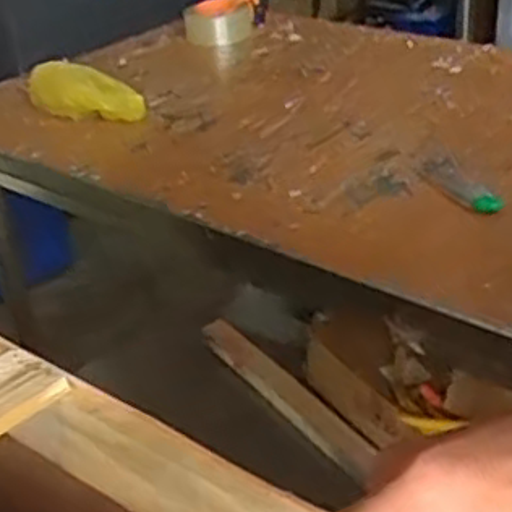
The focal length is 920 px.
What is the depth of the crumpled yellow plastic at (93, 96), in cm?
144.0
